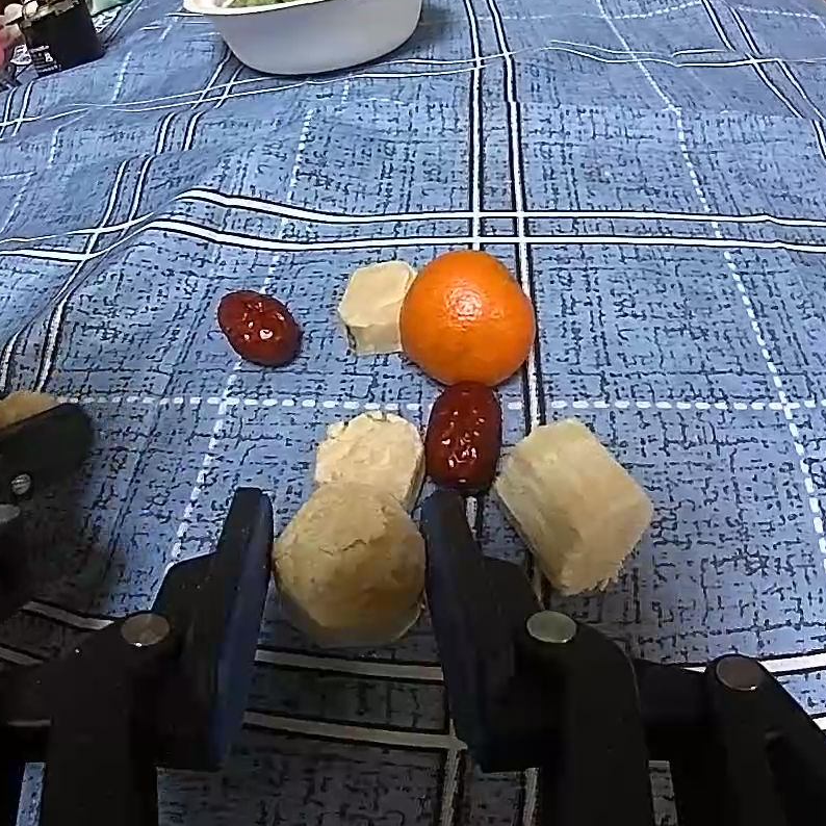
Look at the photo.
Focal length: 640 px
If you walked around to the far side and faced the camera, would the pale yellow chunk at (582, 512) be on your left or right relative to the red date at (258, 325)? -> left
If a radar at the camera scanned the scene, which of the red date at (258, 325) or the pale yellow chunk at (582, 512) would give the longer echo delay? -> the red date
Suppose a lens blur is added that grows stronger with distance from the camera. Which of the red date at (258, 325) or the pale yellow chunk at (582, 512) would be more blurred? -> the red date
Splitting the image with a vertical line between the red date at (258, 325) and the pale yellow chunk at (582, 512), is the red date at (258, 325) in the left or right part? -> left
